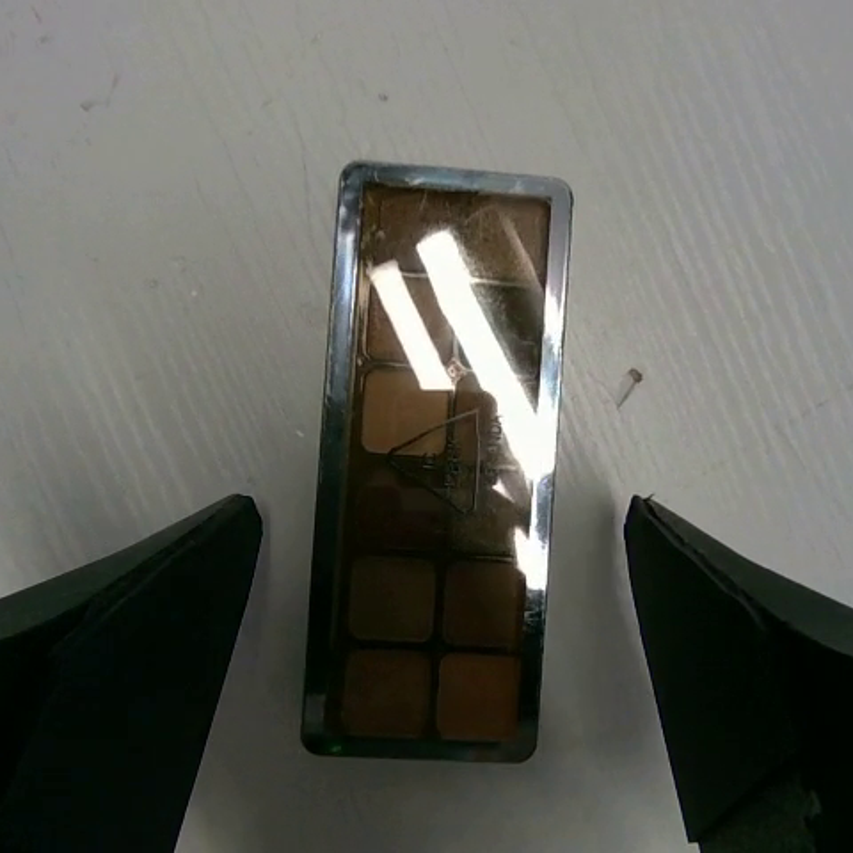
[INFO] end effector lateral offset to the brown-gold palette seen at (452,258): Right 0.2 cm
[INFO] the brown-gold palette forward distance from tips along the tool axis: 5.0 cm
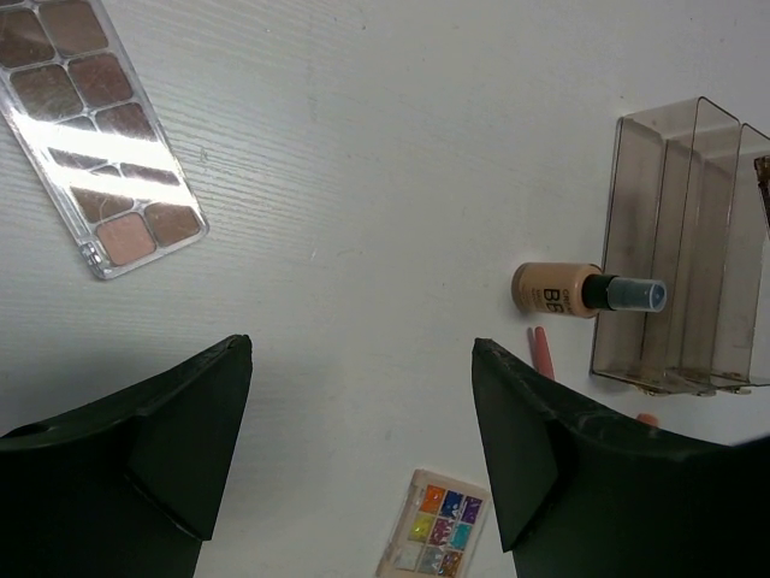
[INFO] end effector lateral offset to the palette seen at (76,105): Left 12.1 cm
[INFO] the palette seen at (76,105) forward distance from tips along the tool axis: 10.2 cm
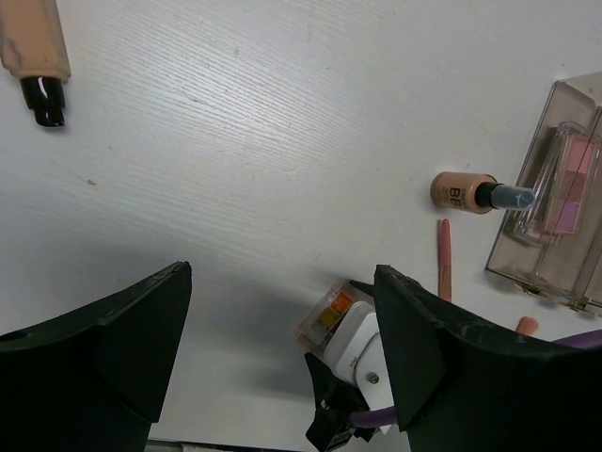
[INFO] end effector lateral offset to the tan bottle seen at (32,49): Left 16.1 cm
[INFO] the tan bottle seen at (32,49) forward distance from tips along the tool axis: 15.1 cm
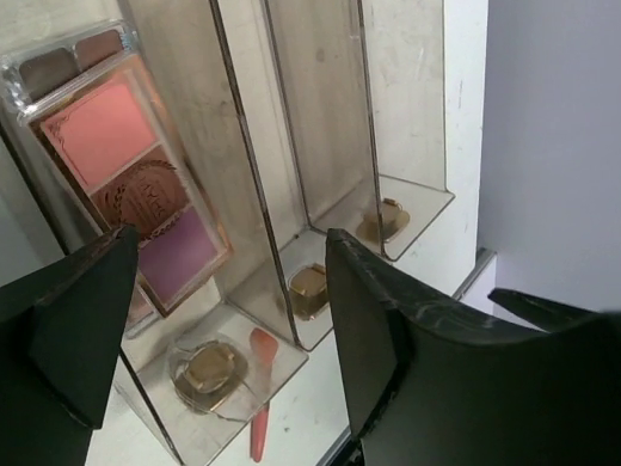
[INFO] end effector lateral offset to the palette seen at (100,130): Left 4.5 cm
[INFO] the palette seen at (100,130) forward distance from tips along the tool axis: 3.3 cm
